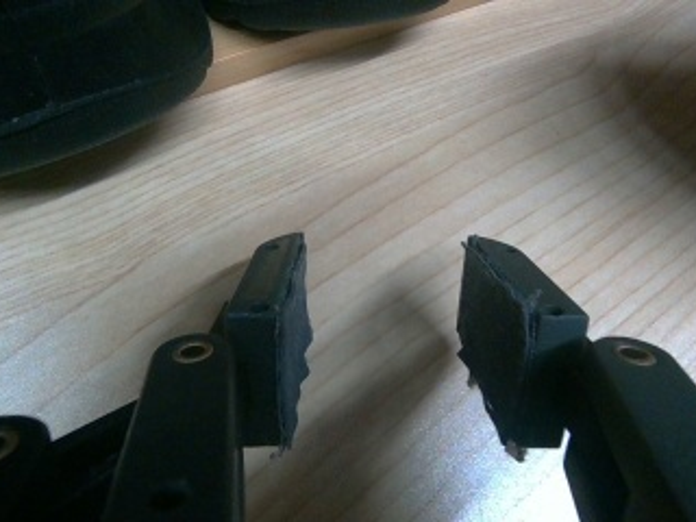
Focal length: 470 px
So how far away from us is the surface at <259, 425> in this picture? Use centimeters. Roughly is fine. 7 centimeters.
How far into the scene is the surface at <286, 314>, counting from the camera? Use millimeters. 75 millimeters.
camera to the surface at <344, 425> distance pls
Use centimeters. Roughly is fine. 10 centimeters.
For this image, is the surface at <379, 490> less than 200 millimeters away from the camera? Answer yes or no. Yes.
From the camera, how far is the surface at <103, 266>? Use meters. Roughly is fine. 0.11 meters.
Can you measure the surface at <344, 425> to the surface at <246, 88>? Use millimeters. 97 millimeters.
